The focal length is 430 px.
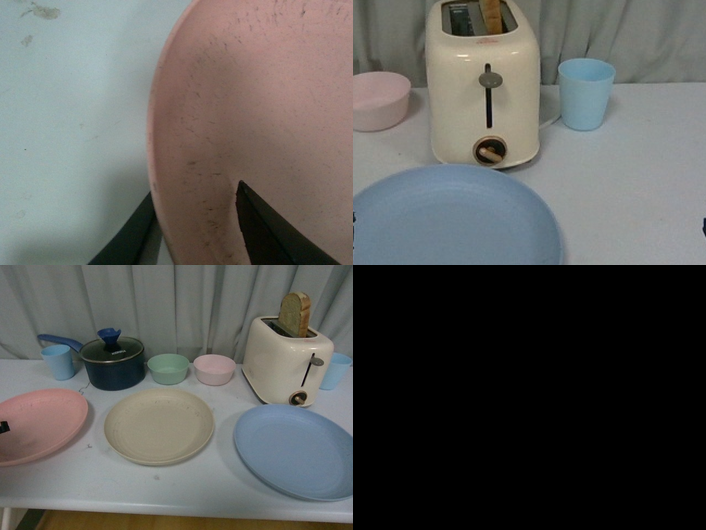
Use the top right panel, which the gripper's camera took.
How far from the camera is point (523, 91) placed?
0.481 meters

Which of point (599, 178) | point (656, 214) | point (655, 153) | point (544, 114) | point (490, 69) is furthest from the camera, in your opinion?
point (544, 114)

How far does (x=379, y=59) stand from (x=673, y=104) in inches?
18.34

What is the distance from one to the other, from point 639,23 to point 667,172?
243mm

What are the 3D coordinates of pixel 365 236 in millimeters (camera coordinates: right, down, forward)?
(-164, 104, 421)

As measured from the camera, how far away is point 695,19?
68.2 centimetres

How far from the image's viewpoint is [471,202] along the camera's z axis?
0.475 m

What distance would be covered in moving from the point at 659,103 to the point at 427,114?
0.359 metres

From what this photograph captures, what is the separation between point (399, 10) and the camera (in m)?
0.611

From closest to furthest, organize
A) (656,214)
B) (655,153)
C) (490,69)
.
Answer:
(490,69) < (656,214) < (655,153)

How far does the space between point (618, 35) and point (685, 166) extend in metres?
0.231

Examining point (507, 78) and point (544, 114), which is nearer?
point (507, 78)

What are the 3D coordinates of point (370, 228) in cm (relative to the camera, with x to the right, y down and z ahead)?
(-16.1, 9.8, 42.8)

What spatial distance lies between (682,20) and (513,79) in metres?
0.344

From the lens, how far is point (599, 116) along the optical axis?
0.615 m

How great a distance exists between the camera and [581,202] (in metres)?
0.497

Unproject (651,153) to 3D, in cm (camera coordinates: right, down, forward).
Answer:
(15.6, 2.7, 58.5)

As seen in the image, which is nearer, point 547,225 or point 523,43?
point 547,225

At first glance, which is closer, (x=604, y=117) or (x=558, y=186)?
(x=558, y=186)

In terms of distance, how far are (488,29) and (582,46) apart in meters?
0.216

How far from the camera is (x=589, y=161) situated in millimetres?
564

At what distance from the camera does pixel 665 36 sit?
27.53 inches

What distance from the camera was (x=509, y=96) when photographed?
1.550ft
